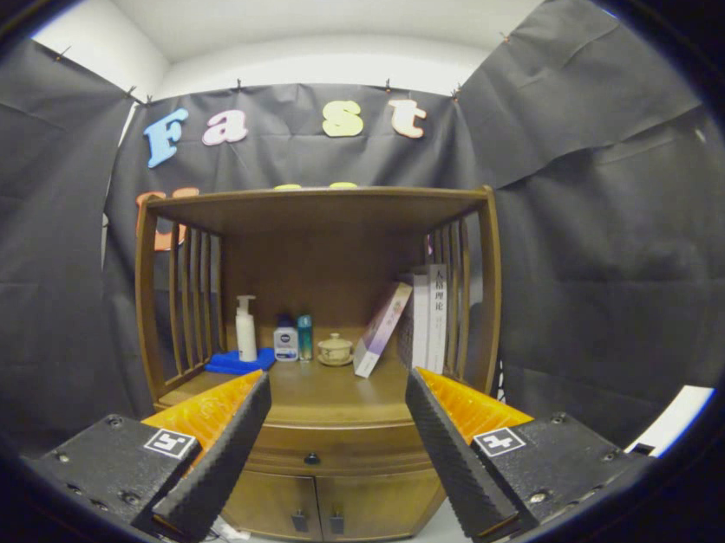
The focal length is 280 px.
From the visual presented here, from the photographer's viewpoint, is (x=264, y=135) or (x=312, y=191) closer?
(x=312, y=191)

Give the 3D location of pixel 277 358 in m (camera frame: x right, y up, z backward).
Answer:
(-0.209, -0.254, -0.645)

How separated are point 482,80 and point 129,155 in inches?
73.22

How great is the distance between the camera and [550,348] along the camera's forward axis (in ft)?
2.50

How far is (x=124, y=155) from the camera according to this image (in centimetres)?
88.2

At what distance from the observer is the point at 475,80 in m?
1.04

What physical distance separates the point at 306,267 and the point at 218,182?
73.9 centimetres

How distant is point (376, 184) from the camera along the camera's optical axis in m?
1.16

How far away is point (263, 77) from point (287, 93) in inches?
10.37

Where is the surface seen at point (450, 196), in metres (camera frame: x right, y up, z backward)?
(0.132, 0.126, -0.385)

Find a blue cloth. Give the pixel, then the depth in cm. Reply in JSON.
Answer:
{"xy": [235, 365], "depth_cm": 54.1}

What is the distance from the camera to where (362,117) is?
1189 millimetres

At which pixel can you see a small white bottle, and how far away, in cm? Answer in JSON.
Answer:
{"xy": [285, 342], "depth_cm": 64.4}

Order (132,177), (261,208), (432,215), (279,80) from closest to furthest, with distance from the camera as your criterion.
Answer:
(261,208), (432,215), (132,177), (279,80)

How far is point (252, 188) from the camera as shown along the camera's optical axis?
108.2 cm

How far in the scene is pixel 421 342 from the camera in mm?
548

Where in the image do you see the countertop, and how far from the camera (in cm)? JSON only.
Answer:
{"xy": [329, 392], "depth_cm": 49.0}

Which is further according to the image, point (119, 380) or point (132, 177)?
point (132, 177)

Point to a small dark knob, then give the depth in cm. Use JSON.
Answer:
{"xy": [312, 459], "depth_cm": 34.6}

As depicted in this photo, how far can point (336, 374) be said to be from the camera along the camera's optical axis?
590mm

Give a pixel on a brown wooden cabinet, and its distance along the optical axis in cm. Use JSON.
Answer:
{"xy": [316, 206], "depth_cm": 42.9}

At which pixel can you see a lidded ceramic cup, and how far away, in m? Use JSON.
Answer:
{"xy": [335, 349], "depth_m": 0.623}

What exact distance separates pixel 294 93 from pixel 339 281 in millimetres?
1224
